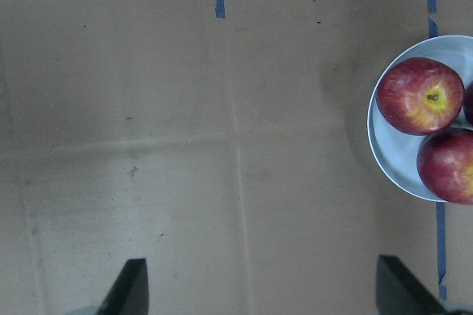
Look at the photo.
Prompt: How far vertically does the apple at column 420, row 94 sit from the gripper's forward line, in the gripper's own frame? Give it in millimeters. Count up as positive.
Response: +73

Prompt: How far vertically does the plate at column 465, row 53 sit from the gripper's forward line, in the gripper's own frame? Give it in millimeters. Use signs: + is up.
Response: +117

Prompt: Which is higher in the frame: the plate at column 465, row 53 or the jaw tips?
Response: The plate at column 465, row 53

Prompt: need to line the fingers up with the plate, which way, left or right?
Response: right

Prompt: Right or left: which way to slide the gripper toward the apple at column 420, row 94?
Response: right

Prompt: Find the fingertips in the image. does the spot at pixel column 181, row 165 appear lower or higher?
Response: Higher

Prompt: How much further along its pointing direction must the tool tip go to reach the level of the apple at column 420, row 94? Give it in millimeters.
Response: 208

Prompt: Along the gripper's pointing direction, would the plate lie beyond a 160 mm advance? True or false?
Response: True

